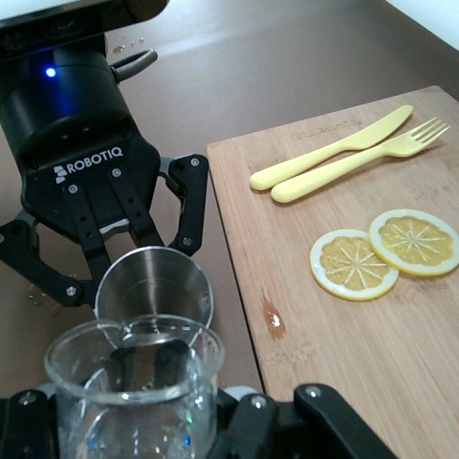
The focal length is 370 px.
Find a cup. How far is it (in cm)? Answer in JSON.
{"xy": [135, 382], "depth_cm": 13.4}
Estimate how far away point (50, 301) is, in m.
0.33
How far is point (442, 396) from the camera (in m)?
0.20
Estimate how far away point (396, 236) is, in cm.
26.4
